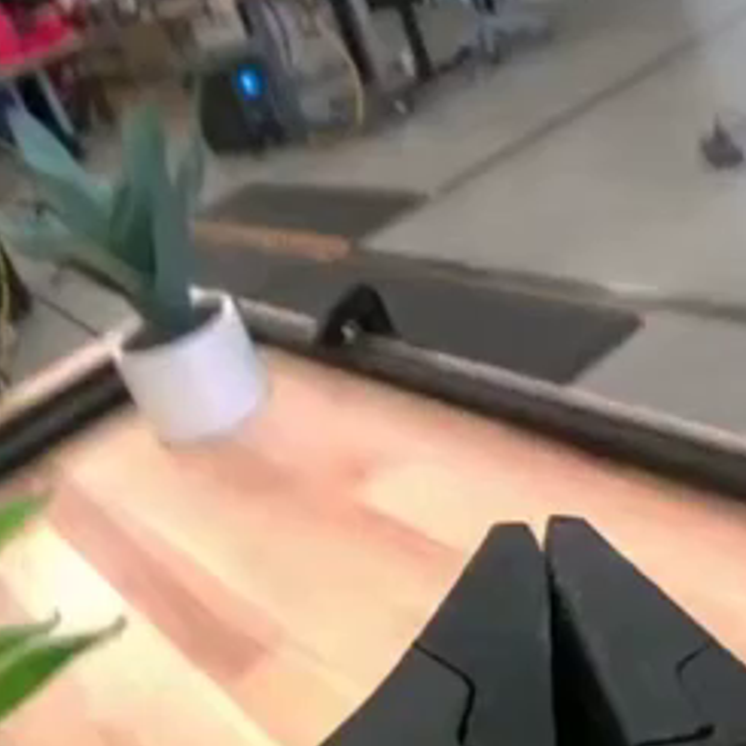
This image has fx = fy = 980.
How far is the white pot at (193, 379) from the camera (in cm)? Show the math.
Physical size: about 9.3 cm
Opposite edges: (137, 401), (252, 344)
Size in pixels = sqrt((252 - 137)^2 + (401 - 344)^2) = 128 px
Distance = focal length * physical size / size in pixels = 980 * 9.3 / 128 = 71.2 cm
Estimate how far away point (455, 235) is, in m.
3.621
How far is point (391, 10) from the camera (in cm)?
527.7
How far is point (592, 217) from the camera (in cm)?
336.0
